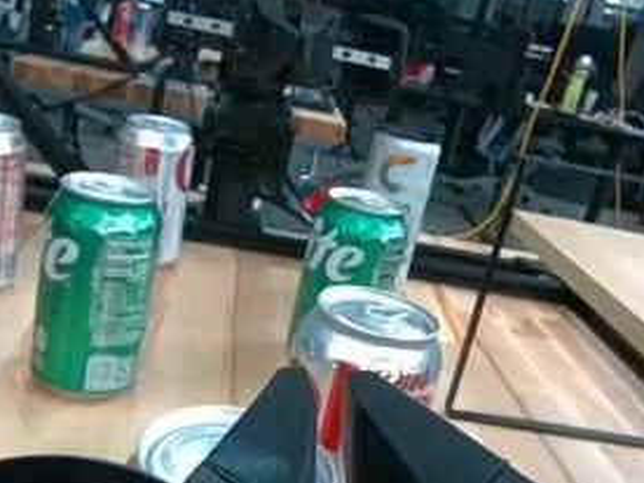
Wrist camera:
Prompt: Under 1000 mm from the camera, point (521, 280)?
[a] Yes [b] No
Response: a

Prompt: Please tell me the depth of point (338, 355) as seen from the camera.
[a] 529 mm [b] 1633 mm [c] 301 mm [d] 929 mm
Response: c

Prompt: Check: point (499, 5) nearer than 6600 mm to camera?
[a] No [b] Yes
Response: b

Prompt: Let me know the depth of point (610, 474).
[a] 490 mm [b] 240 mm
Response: a

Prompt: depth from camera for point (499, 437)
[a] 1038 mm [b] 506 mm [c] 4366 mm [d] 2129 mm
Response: b

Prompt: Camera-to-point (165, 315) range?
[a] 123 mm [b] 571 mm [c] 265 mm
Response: b

